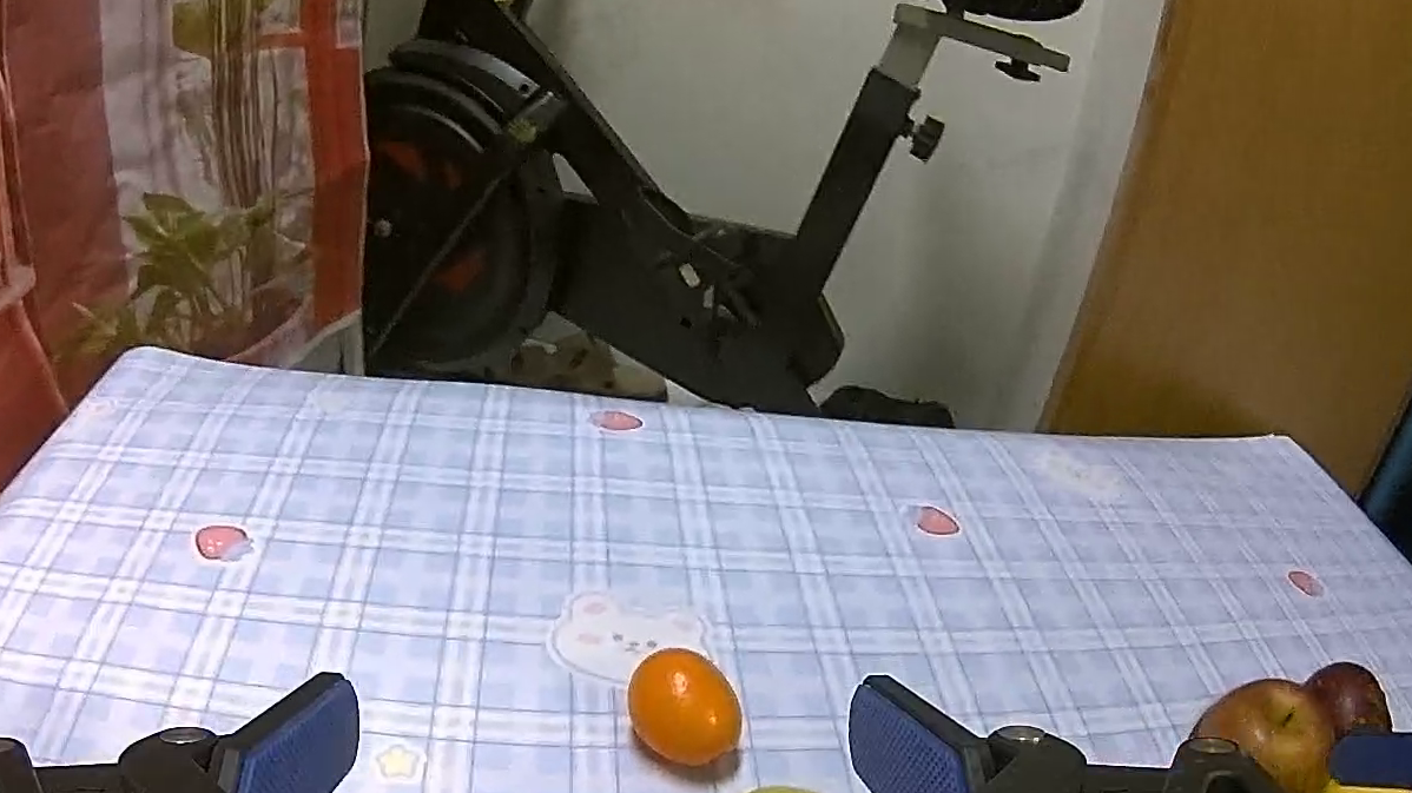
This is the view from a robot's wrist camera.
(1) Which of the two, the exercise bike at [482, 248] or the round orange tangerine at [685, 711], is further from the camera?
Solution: the exercise bike
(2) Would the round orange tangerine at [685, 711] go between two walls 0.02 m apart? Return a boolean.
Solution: false
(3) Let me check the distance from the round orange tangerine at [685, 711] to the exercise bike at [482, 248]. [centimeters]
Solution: about 100.9 cm
